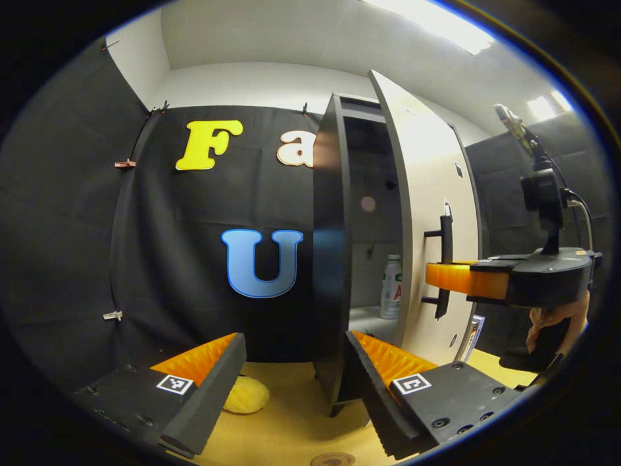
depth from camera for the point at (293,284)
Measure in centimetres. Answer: 82.8 cm or so.
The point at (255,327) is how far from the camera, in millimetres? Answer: It's about 768 mm away.
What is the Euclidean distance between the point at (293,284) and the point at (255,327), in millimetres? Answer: Straight line: 265 mm.
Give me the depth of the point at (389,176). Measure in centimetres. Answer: 73.1 cm, roughly.
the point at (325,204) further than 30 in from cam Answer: no
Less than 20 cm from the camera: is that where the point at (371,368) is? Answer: yes
